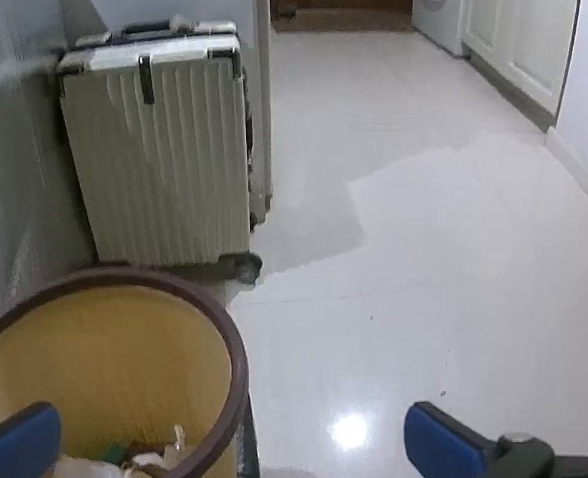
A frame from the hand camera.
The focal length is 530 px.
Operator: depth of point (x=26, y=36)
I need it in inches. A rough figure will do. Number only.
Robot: 29
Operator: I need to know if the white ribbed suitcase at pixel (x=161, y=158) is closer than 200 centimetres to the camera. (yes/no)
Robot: yes
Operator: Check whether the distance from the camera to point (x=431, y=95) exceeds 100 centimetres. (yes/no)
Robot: yes
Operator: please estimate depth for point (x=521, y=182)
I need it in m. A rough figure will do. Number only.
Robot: 1.57
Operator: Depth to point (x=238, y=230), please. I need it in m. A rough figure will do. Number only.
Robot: 1.13
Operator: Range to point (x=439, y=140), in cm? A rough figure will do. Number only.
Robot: 176
